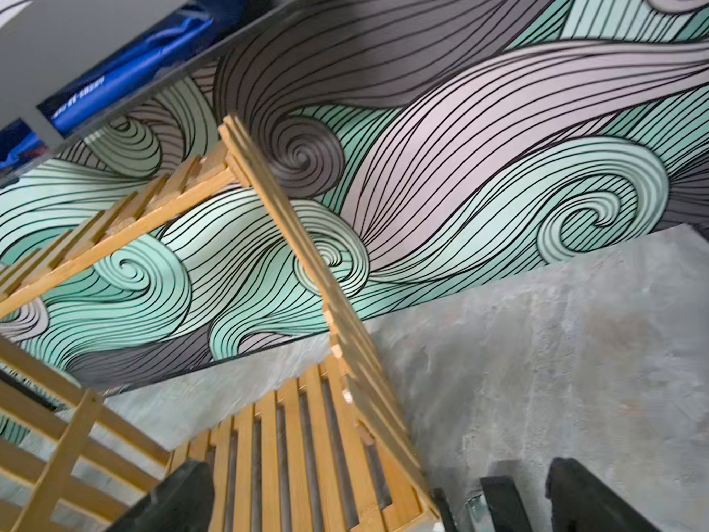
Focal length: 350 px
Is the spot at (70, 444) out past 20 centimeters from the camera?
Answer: Yes
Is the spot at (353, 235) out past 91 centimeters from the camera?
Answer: No
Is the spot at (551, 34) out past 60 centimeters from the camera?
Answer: No
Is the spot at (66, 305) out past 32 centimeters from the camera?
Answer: Yes
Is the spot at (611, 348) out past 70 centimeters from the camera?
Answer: No
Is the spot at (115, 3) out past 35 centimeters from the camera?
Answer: No
